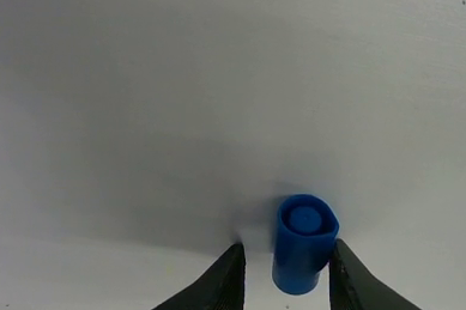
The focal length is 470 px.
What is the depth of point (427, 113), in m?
0.109
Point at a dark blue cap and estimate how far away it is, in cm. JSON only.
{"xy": [307, 222], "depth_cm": 12.8}
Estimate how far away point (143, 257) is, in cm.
14.6
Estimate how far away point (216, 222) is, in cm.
13.5
